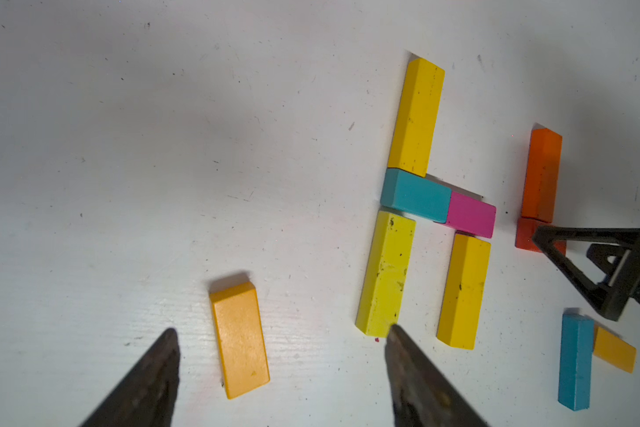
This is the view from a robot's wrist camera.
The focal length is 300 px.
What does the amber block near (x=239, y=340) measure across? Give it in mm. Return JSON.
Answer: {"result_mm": 28}
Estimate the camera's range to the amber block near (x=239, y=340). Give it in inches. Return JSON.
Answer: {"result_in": 7.3}
